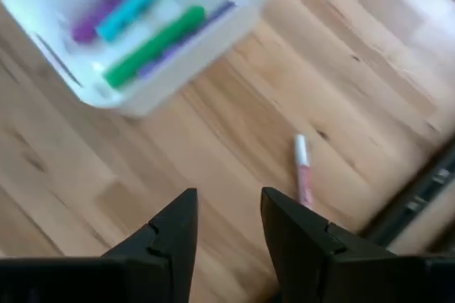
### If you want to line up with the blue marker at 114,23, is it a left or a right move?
Left.

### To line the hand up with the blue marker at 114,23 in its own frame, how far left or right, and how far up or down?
0.103m left, 0.079m up.

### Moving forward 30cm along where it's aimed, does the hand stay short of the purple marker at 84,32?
No.

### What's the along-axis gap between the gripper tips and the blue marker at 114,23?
Roughly 0.201m.

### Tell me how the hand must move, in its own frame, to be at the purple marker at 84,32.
0.133m left, 0.071m up, 0.199m forward.

